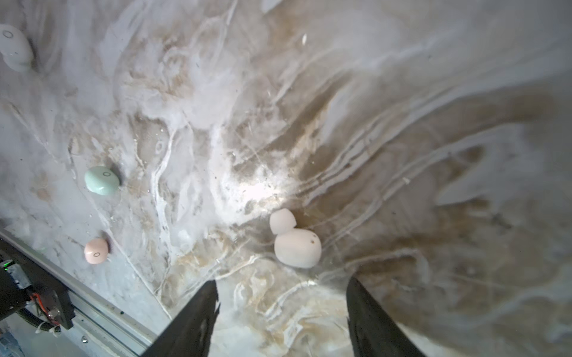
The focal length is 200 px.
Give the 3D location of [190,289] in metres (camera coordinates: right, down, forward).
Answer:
(-0.068, 0.079, 0.148)

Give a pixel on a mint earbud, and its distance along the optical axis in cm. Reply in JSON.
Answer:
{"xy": [102, 180], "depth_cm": 13.6}

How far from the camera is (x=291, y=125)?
8.6cm

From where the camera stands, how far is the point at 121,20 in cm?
10.6

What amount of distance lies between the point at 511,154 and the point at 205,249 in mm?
147

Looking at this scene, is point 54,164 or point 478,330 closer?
point 478,330

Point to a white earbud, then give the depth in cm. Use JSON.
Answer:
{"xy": [295, 244], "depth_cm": 9.6}

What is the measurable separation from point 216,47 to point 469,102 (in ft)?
0.319

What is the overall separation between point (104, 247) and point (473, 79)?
0.838 feet

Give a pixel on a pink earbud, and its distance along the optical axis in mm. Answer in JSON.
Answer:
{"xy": [96, 251], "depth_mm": 168}

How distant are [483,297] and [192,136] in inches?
5.64

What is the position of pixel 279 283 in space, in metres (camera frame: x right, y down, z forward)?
(-0.001, 0.056, 0.112)

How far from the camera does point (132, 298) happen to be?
0.190 metres

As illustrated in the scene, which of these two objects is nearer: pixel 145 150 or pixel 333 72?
pixel 333 72

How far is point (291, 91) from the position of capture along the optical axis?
82mm

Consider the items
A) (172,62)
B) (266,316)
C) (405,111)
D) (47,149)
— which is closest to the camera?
(405,111)

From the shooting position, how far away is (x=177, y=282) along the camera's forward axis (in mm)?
152

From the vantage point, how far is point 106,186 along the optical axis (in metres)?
0.137

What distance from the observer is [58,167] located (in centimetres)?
17.7

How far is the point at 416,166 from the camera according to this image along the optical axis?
7.2cm
